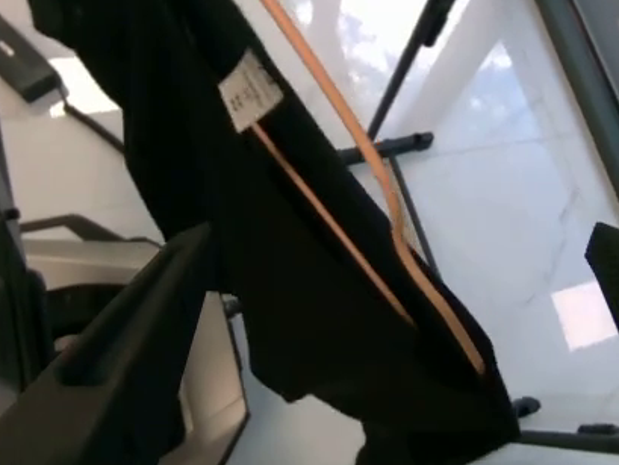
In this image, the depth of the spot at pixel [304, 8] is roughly 1.40 m.
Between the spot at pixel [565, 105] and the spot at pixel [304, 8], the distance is 0.81 m.
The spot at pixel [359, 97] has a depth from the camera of 1.33 m.
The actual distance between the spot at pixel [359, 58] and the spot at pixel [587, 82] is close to 0.68 m.
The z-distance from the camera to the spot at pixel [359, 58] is 1.37 m.
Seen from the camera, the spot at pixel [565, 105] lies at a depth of 1.39 m.
